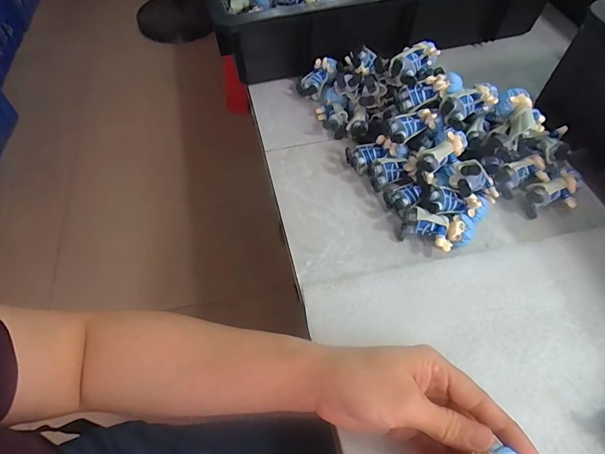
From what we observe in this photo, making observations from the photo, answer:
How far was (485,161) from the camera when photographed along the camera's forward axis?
1.308 feet

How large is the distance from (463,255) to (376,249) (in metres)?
0.076

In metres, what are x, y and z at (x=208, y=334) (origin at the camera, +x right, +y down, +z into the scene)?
(-0.070, 0.079, 0.289)

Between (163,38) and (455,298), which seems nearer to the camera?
(455,298)

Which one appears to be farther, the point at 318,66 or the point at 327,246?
the point at 318,66

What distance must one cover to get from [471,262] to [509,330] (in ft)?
0.205

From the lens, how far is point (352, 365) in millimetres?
243

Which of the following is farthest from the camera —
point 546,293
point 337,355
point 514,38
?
point 514,38

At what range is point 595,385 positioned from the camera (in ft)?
0.947

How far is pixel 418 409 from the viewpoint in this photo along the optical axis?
0.226 meters

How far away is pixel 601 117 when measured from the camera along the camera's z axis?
0.384 metres

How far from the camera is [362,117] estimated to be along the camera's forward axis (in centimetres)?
41.5

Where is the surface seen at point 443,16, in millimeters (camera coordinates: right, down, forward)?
(173, -258, 481)

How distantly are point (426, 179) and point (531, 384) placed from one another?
7.12 inches

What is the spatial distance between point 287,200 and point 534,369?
0.251m

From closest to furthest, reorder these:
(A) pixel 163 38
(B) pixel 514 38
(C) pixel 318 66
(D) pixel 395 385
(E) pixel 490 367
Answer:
(D) pixel 395 385, (E) pixel 490 367, (C) pixel 318 66, (B) pixel 514 38, (A) pixel 163 38

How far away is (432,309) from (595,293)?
0.473 ft

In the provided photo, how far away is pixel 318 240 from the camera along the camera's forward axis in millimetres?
359

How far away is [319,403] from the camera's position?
0.258 meters

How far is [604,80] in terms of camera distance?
1.235ft

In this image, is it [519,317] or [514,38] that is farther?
[514,38]

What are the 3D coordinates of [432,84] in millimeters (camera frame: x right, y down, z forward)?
(122, -134, 368)

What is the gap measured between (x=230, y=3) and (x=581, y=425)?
545 mm
